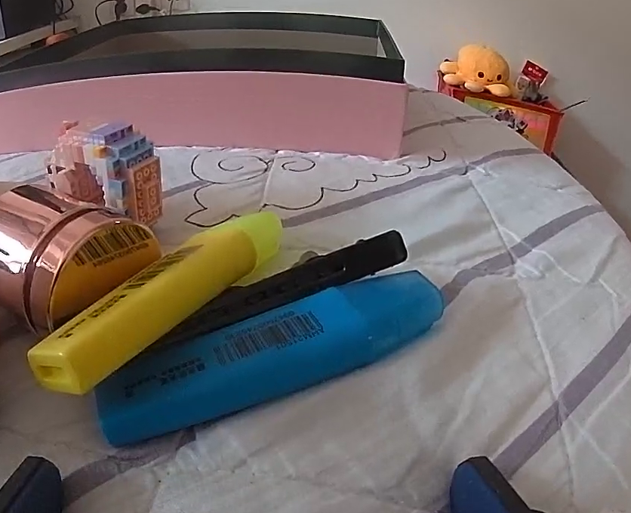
Give the depth of point x=524, y=199 relative to the camera. A rough figure will do.

I'd say 23 cm.

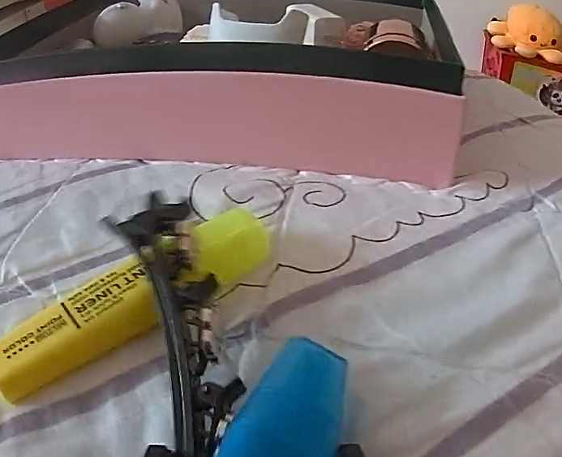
Give the depth of point x=504, y=347 relative to the camera. A rough figure will do.

I'd say 14 cm.

